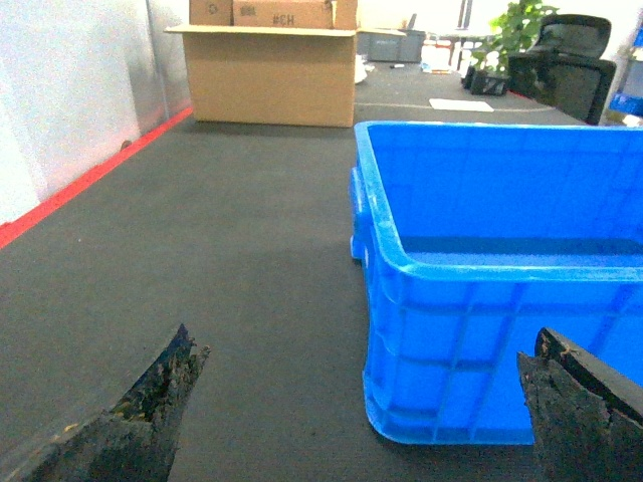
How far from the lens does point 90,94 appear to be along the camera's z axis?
32.01 inches

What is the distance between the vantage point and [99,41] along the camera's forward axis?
0.836m

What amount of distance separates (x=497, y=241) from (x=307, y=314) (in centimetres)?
29.6

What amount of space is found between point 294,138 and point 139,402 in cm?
99.7

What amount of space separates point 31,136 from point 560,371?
0.821m

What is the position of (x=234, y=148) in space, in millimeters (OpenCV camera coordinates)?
(-222, -239, 942)

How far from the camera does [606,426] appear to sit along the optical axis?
0.077 meters

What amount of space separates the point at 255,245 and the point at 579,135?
0.437 meters

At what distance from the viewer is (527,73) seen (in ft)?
5.666

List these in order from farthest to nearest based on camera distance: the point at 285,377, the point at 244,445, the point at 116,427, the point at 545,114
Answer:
1. the point at 545,114
2. the point at 285,377
3. the point at 244,445
4. the point at 116,427

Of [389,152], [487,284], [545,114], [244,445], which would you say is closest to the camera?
[487,284]

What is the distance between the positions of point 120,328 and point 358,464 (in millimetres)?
277

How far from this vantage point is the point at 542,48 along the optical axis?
167.8 centimetres

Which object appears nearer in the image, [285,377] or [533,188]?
[285,377]

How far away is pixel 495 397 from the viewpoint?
0.933ft

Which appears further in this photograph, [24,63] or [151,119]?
[151,119]

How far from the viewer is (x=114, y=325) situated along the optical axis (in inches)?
16.67

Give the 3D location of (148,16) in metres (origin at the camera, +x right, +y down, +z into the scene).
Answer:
(-0.459, -0.593, 1.017)

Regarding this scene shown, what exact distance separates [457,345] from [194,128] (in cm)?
101.8

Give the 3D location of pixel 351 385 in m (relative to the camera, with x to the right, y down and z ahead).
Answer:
(0.018, 0.120, 0.361)

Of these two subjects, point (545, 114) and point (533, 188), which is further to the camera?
point (545, 114)

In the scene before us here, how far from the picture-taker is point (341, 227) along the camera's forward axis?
621 mm

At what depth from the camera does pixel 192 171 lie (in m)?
0.817
